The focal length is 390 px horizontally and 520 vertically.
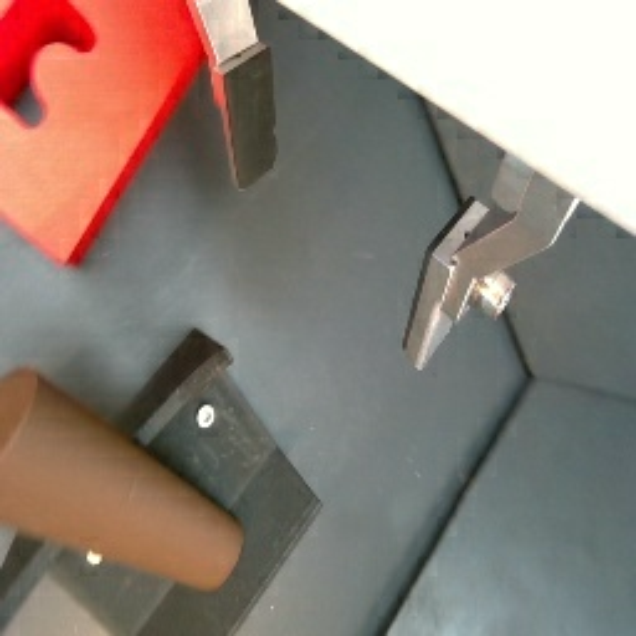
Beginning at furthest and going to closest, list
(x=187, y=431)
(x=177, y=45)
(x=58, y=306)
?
(x=187, y=431) → (x=58, y=306) → (x=177, y=45)

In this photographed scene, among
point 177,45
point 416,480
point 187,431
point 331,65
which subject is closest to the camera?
point 177,45

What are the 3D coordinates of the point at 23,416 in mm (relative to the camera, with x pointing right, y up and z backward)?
(-79, -20, -105)

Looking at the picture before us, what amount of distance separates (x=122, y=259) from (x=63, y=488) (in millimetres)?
117

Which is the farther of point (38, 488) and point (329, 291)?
point (329, 291)

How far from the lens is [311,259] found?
26.2 cm

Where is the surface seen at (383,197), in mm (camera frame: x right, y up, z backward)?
(54, 66, -285)

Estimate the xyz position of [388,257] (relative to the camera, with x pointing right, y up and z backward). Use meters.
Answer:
(0.058, 0.034, -0.289)

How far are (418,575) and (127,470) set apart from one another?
0.832ft

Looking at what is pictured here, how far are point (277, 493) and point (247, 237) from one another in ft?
0.394

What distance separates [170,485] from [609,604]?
325mm

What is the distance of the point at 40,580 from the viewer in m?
0.203

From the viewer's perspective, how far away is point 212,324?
0.773 ft

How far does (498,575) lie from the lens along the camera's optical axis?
0.300m

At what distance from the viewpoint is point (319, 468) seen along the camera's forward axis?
27.2cm

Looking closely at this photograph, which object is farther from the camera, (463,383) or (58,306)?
(463,383)

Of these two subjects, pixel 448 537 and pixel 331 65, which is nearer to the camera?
pixel 331 65

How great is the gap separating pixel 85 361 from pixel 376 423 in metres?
0.195

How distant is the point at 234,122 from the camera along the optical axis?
14.7 centimetres

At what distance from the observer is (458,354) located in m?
0.325

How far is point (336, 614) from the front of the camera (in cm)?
28.5

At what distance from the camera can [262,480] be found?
0.795ft

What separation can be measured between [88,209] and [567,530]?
0.369 metres
